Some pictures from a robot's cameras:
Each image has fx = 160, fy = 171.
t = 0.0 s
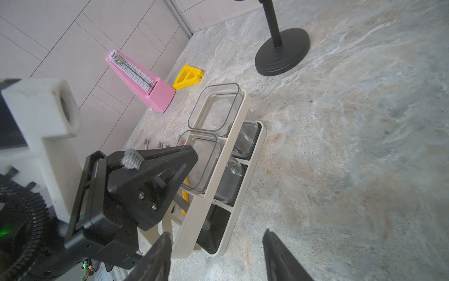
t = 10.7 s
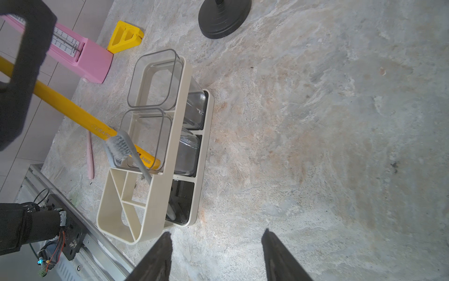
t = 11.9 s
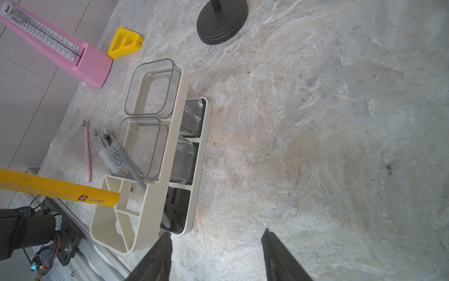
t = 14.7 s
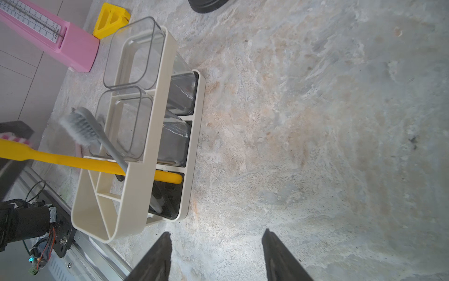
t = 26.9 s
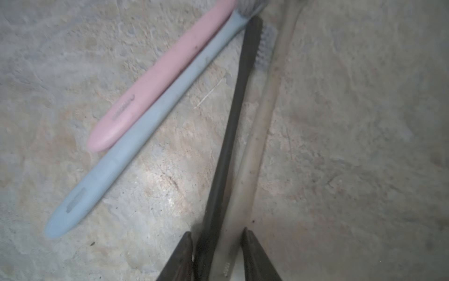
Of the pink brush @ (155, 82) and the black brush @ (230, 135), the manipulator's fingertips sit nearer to the black brush.
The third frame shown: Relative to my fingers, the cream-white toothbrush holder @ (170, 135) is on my left.
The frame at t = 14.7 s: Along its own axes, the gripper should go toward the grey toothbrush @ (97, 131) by 9.6 centimeters left and 4.3 centimeters up.
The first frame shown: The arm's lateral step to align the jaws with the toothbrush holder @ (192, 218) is 3.0 centimeters left.
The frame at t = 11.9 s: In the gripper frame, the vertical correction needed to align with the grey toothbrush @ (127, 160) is 0.2 centimeters up.
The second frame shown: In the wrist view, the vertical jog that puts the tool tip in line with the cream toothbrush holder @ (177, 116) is 3.0 centimeters up.
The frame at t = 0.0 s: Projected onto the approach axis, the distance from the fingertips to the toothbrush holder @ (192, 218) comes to 6.6 centimeters.
